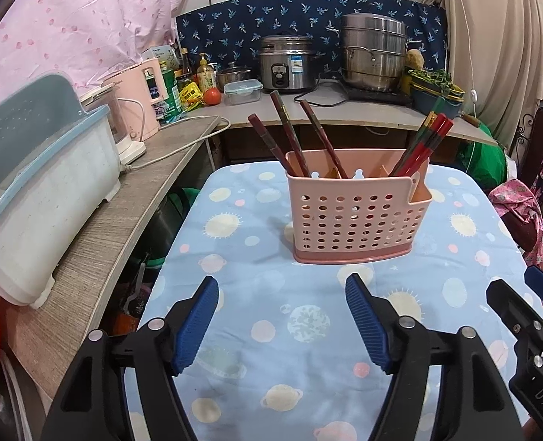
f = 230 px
how far is the wooden counter at [104, 213] from the steel steamer pot at [373, 57] in real life
93 centimetres.
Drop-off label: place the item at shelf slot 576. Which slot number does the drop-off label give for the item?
The label gives slot 576.
distance camera the point at [145, 94]
54 centimetres.
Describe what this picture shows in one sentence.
A kitchen with a pink perforated basket of sticks or utensils on a light blue spotted surface, a worktop with pots and bottles behind it, a white tub on the left, and black robot gripper fingers in the foreground.
Roughly how much farther back than the blue planet-print table at [265, 354] is the wooden counter at [104, 213]?
12 centimetres.
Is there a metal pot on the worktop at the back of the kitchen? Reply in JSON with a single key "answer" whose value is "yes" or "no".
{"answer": "yes"}
distance from camera to the steel steamer pot at [373, 57]?
61 centimetres.
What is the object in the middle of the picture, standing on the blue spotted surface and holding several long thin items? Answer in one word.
Basket
